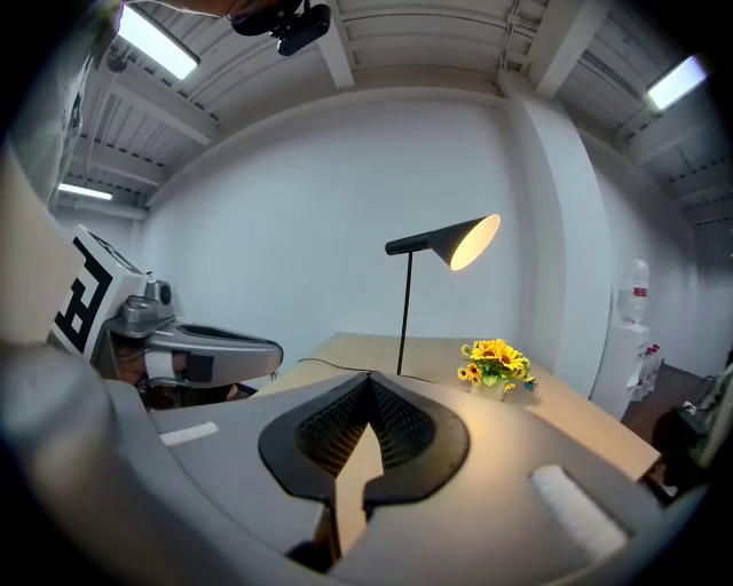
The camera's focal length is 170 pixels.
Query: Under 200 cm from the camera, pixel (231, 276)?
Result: yes
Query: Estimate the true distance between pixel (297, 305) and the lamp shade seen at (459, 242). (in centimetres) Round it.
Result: 107 cm
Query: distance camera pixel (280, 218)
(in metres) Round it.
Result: 1.12 m
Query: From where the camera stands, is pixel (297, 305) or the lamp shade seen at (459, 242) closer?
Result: the lamp shade seen at (459, 242)
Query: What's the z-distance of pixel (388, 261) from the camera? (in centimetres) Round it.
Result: 100 cm
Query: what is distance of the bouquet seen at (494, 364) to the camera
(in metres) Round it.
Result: 0.36 m
